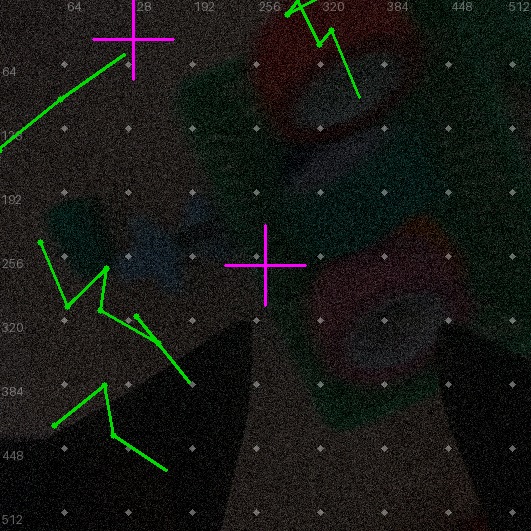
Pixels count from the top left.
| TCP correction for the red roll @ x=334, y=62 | Left: 1mm; up: 63mm |
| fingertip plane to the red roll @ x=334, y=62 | 72mm |
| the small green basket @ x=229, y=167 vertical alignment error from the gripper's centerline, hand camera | Up: 26mm |
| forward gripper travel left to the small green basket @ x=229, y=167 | 92mm |
